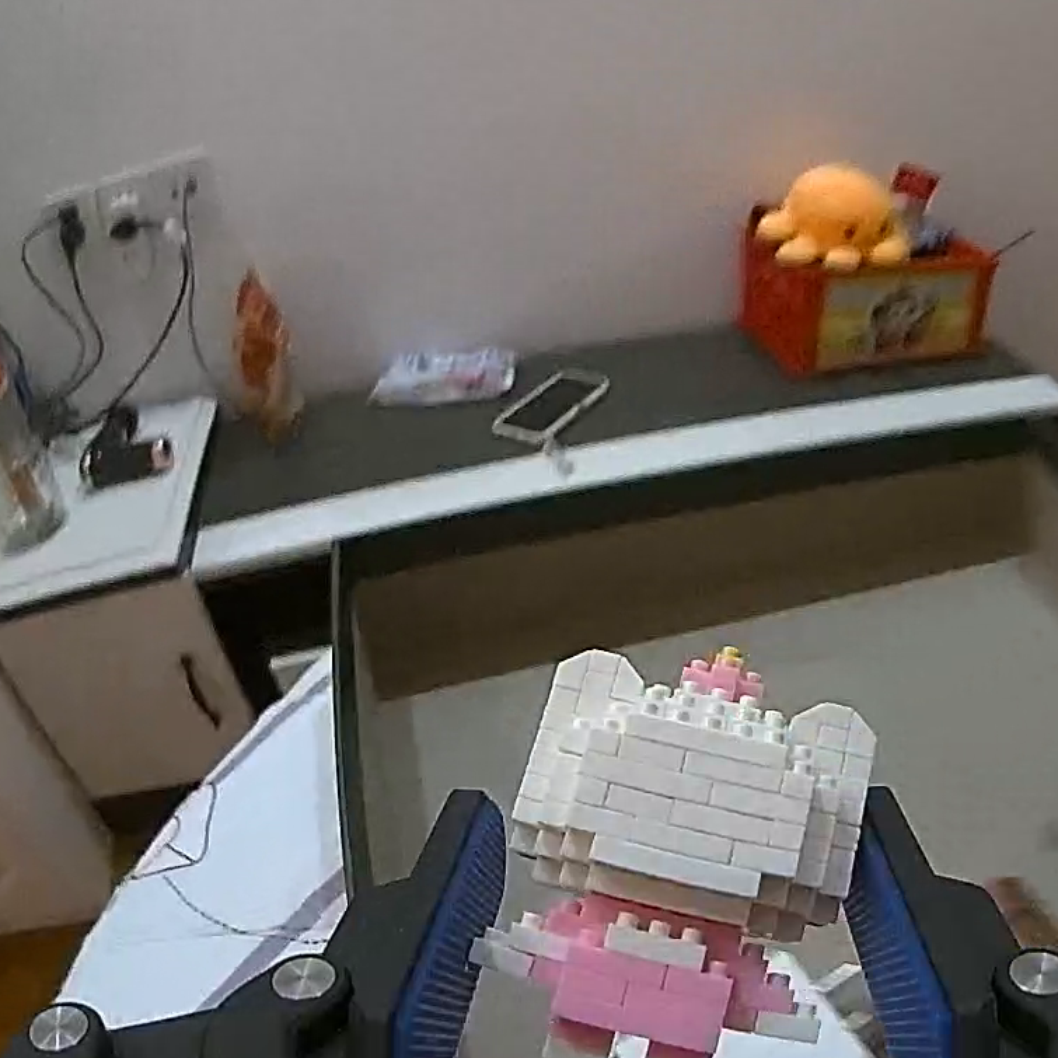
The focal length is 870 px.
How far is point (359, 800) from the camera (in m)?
0.209
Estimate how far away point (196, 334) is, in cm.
104.0
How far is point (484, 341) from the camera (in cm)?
120.1
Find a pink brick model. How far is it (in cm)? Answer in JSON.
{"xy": [701, 827], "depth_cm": 9.5}
